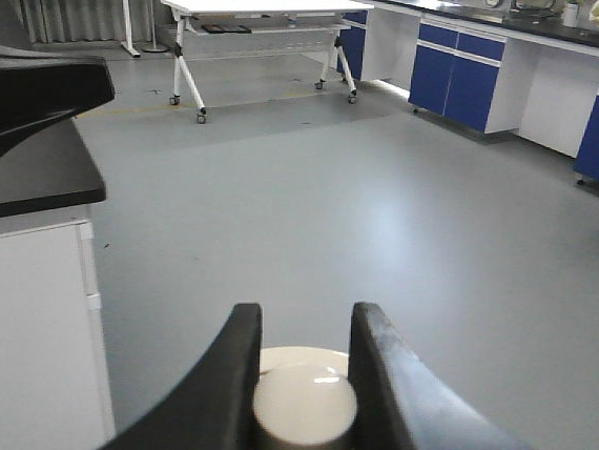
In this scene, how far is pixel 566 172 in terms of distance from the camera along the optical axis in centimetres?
311.5

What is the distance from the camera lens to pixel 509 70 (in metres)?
3.213

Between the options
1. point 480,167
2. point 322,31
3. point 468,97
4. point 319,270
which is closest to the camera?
point 319,270

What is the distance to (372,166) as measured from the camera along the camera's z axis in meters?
3.036

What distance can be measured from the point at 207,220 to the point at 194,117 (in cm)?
149.4

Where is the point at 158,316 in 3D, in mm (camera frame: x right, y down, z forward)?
(-468, 303, 1743)

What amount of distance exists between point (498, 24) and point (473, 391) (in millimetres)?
2385

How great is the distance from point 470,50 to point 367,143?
879 millimetres

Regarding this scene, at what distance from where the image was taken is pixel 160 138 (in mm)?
3240

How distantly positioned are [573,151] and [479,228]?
1283 millimetres

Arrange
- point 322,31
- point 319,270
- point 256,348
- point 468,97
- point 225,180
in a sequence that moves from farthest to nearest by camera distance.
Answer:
point 322,31 > point 468,97 > point 225,180 > point 319,270 > point 256,348

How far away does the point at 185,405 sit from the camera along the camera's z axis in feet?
0.269

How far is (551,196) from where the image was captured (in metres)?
2.811

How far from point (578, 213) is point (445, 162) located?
804mm

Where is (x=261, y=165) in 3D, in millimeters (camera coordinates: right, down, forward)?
(-219, -339, 2945)

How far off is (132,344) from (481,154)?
8.246 ft

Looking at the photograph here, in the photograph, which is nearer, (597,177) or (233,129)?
(597,177)

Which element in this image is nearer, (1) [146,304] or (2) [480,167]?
(1) [146,304]

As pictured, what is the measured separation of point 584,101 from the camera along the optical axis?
3.100 m

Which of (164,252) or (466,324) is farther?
(164,252)

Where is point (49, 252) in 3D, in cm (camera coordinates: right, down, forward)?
(-41.7, 4.6, 88.3)

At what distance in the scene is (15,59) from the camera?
0.252 meters

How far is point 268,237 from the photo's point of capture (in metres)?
2.246
